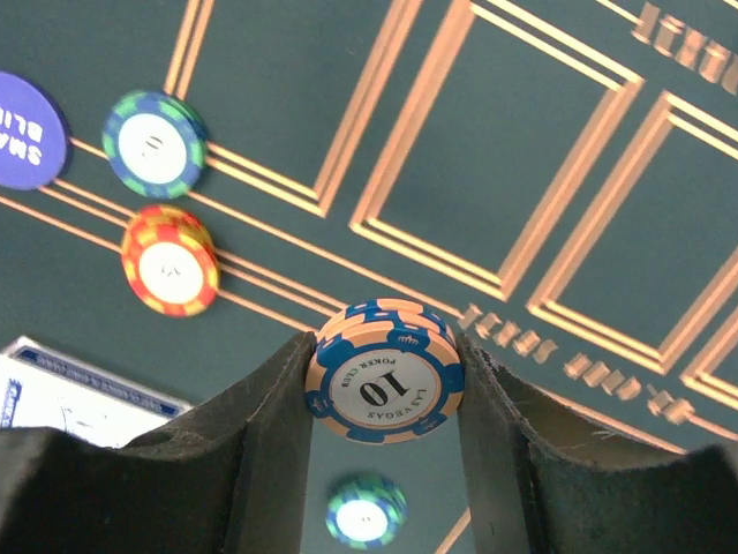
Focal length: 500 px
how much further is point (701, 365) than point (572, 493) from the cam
about 18.7 cm

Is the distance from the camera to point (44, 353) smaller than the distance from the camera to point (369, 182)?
no

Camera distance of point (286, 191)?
about 22.0 cm

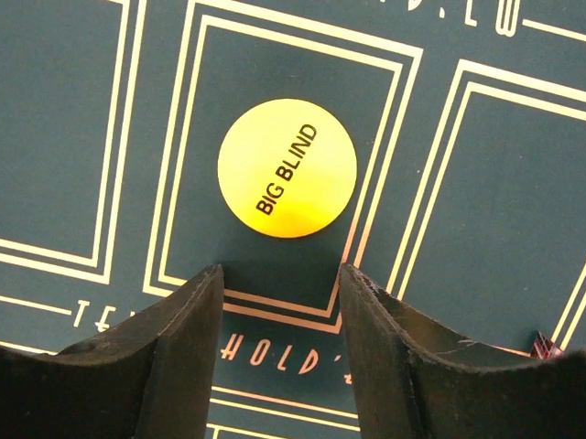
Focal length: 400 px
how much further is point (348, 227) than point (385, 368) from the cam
about 6.7 cm

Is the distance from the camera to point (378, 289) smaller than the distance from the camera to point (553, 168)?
yes

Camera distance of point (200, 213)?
about 14.5 cm

